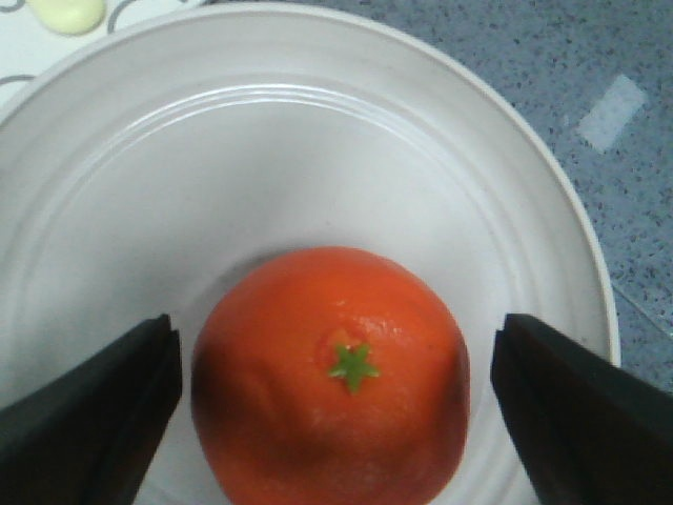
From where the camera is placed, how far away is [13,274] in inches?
6.09

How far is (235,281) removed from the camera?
0.547 ft

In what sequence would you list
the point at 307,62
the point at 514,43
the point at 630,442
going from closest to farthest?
the point at 630,442 → the point at 307,62 → the point at 514,43

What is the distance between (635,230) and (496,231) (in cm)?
6.2

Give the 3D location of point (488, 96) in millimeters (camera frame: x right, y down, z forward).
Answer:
(50, -44, 171)

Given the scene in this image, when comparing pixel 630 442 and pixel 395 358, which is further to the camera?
pixel 395 358

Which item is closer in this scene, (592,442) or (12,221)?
(592,442)

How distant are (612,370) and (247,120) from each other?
0.445ft

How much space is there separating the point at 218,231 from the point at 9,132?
0.064 meters

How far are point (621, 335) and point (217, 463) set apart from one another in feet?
0.490

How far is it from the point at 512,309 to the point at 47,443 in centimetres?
14.9

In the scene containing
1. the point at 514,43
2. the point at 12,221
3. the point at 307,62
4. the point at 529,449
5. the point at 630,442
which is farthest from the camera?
the point at 514,43

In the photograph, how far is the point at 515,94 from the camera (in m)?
0.208

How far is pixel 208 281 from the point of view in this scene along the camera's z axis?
165 millimetres

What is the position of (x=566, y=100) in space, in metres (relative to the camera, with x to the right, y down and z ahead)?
(0.093, -0.052, 0.212)

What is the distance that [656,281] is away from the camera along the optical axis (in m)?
0.197

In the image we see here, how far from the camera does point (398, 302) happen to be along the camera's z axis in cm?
12.0

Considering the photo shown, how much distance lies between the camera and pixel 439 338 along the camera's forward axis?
11.9cm

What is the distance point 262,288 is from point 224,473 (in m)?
0.041

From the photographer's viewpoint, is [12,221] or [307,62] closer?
[12,221]

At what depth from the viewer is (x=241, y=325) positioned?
0.119 m

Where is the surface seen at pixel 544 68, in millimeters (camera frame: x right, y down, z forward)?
(85, -66, 214)

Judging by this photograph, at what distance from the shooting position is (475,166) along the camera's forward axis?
0.181 meters
